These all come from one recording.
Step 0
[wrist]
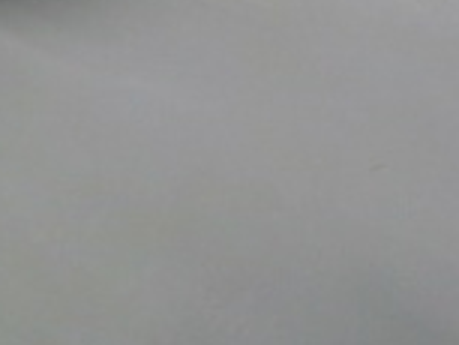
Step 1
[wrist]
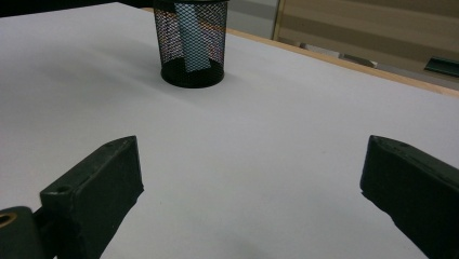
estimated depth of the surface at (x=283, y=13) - 138.2 cm
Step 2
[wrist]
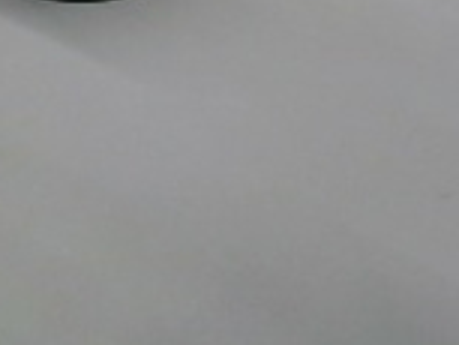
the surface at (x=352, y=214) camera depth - 20.8 cm
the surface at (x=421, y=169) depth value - 23.1 cm
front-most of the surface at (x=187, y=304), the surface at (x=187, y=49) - the surface at (x=187, y=304)
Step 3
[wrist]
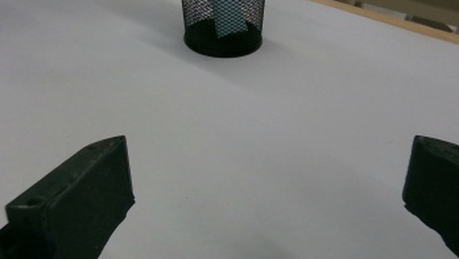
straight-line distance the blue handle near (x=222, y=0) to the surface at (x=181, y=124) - 11.7 cm
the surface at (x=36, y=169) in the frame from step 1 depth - 17.5 cm
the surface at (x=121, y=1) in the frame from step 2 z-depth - 27.9 cm
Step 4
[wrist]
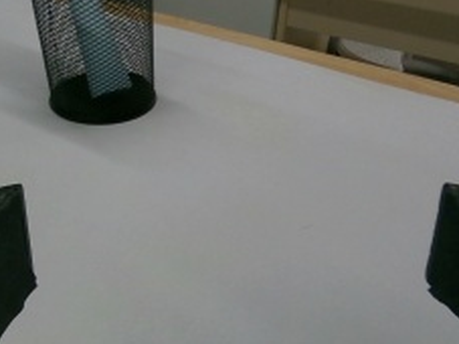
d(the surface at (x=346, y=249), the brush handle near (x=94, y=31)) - 20.0 cm
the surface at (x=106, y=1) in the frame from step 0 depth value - 27.9 cm
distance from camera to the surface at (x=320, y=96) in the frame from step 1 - 29.6 cm
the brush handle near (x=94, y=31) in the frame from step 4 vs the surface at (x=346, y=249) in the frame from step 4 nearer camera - the surface at (x=346, y=249) in the frame from step 4
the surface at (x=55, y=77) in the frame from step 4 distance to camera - 30.0 cm
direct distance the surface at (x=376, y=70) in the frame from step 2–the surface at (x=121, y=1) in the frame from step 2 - 11.1 cm
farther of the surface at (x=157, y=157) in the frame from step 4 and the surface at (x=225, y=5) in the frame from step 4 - the surface at (x=225, y=5) in the frame from step 4
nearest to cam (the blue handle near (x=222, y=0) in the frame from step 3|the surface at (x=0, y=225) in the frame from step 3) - the surface at (x=0, y=225) in the frame from step 3
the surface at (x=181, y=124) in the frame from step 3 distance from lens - 20.9 cm
